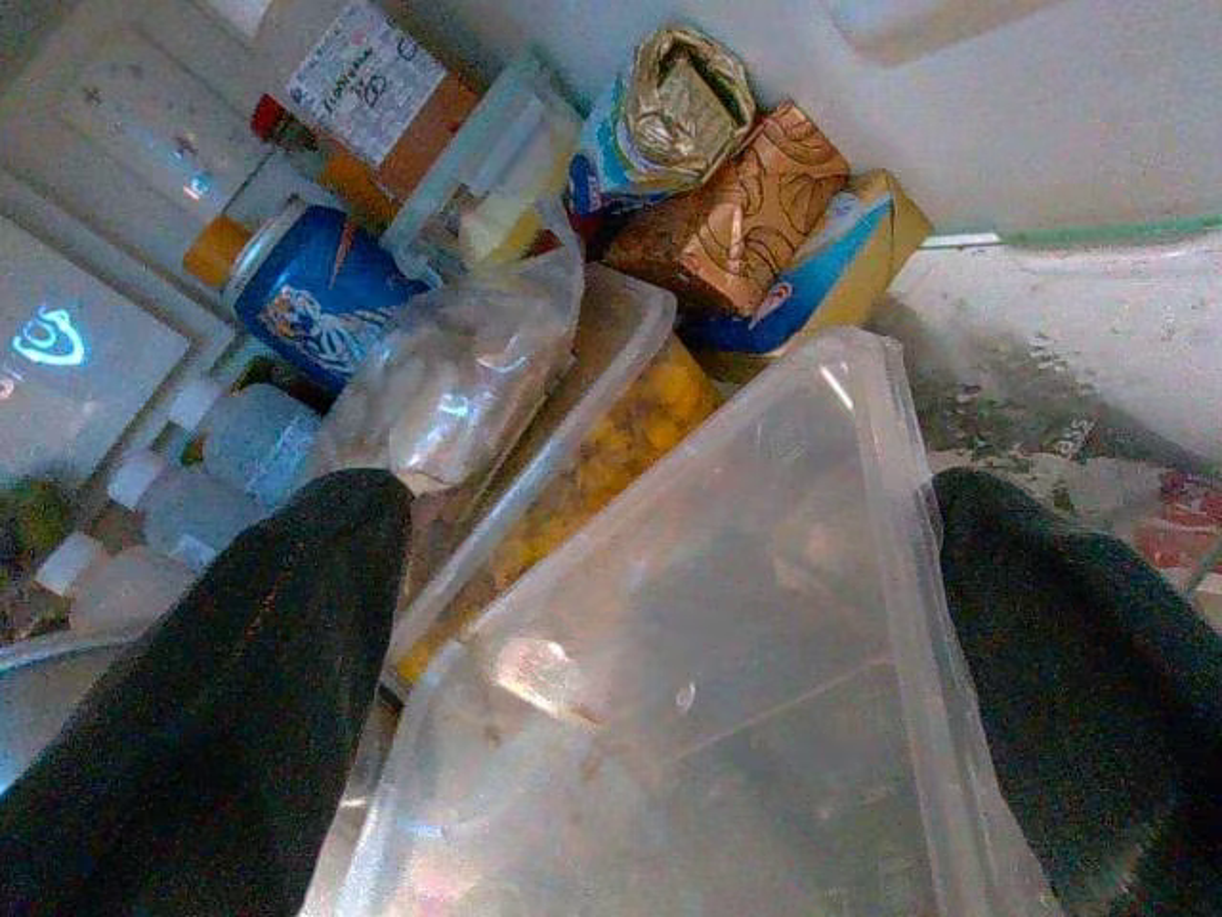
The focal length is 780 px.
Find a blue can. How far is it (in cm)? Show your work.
Position in the image: (316, 291)
Endpoints: (269, 345), (365, 234)
Size in the image = sqrt((365 - 269)^2 + (345 - 234)^2) = 147 px
Actual size ≈ 6.8 cm
Distance from the camera = focal length * actual size / size in the image = 780 * 6.8 / 147 = 36.1 cm
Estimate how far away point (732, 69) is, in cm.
25.1
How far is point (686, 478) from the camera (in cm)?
16.0
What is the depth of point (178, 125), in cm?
41.9
